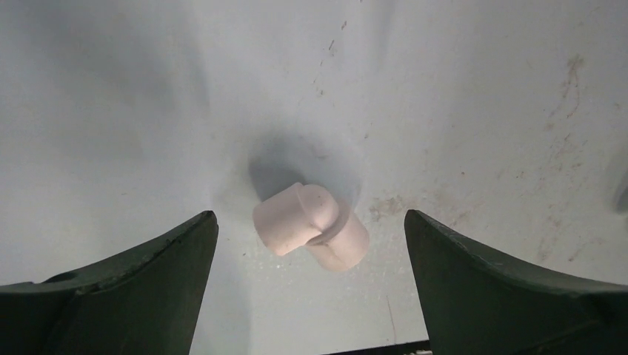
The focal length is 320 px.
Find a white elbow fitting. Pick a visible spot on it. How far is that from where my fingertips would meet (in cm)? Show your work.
Where the fingertips would meet: at (311, 216), depth ≈ 14.9 cm
White elbow fitting: at (301, 218), depth ≈ 17.1 cm
Ahead = object depth − fingertip depth = 17.1 − 14.9 = 2.2 cm
Right of the fingertips ≈ -0.5 cm
Down from the fingertips ≈ 0.4 cm
Distance = √(ahead² + right² + down²) = √(2.2² + (-0.5)² + 0.4²) = 2.3 cm
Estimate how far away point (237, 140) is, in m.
0.18
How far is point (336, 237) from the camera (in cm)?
17.9
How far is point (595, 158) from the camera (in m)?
0.24
